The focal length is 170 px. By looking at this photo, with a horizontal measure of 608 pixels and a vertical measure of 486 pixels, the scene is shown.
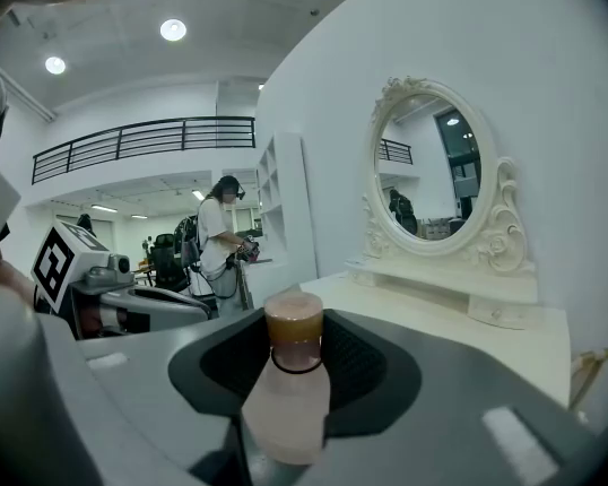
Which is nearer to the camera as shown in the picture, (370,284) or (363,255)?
(370,284)

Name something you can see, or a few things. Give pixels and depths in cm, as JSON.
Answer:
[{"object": "tan cap", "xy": [294, 309], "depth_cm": 9.6}]

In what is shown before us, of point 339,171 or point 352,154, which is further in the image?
point 339,171

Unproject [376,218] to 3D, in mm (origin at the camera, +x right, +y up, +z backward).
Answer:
(339, 109, -753)

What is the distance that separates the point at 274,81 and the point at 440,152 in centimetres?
257.7

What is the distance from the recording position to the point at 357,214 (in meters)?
0.93

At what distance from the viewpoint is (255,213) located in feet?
14.47

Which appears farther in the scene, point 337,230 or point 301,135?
point 301,135

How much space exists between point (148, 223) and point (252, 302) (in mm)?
5005

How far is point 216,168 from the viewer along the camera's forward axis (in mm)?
2890

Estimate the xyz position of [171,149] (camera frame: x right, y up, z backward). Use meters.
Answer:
(-2.607, 1.780, -2.541)

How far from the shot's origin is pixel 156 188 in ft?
10.60

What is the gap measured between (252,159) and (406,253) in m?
3.35

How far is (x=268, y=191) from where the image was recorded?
184.2 cm

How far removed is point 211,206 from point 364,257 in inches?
41.88

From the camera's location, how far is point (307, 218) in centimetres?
143.6

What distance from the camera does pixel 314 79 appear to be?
3.282 ft

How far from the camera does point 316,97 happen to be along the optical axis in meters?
1.03
